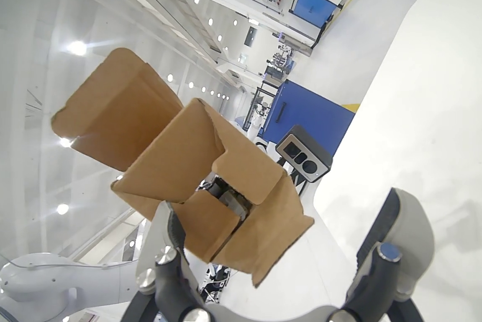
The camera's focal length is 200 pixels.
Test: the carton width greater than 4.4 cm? Yes.
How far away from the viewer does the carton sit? 14.1 cm.
